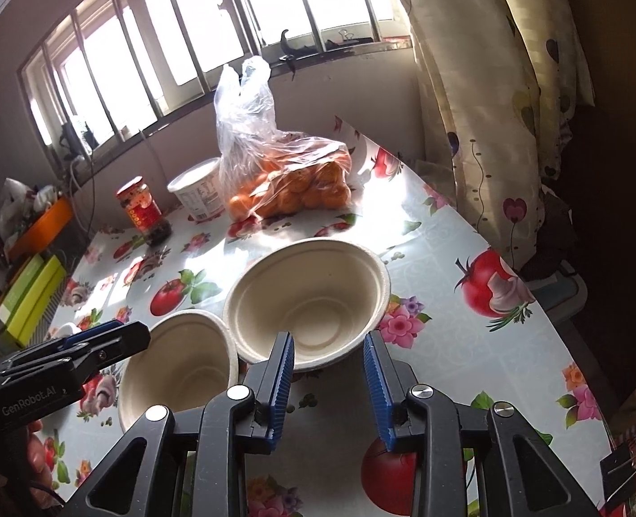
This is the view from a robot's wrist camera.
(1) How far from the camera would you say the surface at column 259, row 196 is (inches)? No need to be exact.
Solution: 16 in.
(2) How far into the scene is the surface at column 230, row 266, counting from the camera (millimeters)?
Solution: 352 mm.
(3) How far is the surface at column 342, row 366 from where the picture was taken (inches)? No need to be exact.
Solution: 8 in.
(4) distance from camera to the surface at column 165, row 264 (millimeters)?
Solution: 420 mm.
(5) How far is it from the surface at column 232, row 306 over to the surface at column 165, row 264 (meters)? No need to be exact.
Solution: 0.28 m.
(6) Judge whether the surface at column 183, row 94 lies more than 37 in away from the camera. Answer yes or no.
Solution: No.
